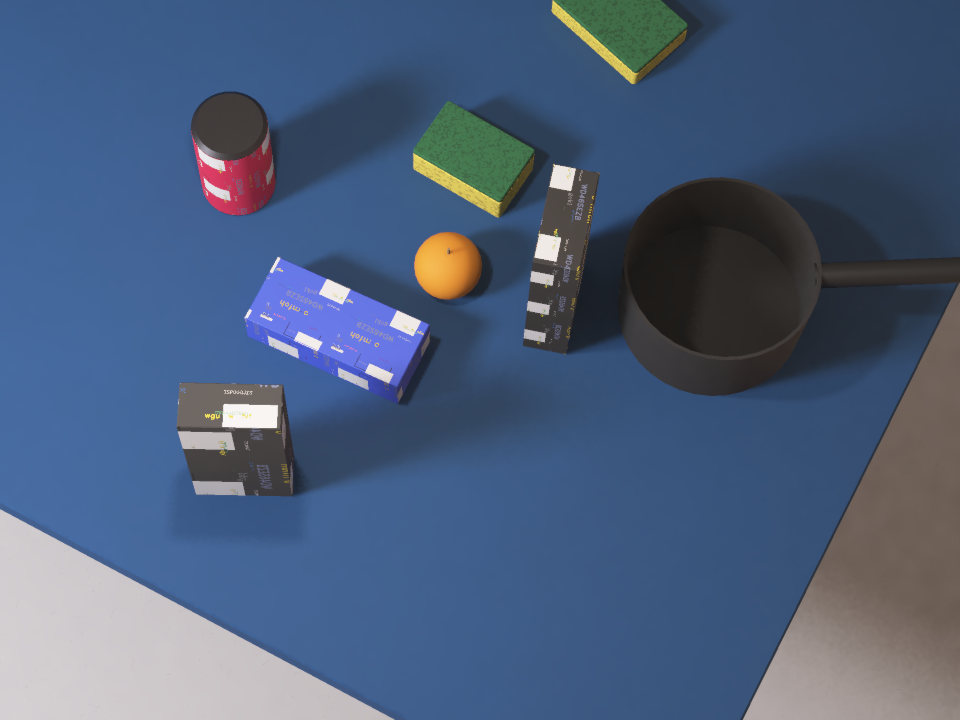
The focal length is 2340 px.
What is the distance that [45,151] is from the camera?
2126 millimetres

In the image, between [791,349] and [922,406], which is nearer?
[791,349]

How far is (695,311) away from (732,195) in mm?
110

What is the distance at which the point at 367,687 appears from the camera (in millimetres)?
1957

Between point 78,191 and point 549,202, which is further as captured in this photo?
point 78,191

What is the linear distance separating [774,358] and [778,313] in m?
0.088

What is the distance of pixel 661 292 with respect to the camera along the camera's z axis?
208.7cm

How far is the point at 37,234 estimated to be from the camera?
2097 mm

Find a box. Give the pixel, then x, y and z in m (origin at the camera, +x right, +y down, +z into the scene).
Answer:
(337,330), at (-0.123, -0.026, 2.023)

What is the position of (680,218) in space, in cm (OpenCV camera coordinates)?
(17.9, -12.6, 208.7)

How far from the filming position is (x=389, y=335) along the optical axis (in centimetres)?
202.3

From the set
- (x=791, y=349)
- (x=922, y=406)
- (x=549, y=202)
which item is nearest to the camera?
(x=549, y=202)

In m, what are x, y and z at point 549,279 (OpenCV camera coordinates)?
(0.057, -0.066, 1.920)

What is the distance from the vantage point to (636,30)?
2.153 metres

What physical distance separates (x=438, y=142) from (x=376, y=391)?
235 millimetres

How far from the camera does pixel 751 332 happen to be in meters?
2.076

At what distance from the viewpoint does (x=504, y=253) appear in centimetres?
210.1

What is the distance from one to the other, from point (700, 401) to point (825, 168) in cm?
25.8
